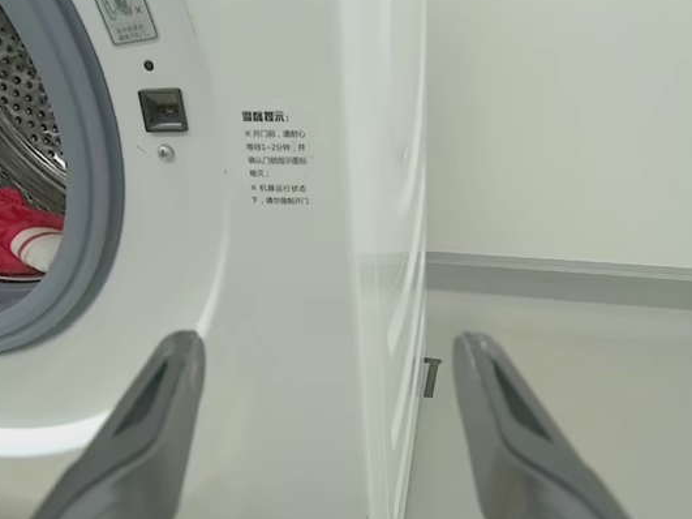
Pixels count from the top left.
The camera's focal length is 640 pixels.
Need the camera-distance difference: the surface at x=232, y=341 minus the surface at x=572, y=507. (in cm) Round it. 27
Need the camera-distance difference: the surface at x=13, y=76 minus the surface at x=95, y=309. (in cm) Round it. 36
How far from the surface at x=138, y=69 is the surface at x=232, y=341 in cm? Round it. 14
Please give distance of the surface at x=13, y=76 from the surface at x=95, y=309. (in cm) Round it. 49
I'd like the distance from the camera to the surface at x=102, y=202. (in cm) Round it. 34
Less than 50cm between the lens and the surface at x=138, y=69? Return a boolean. true
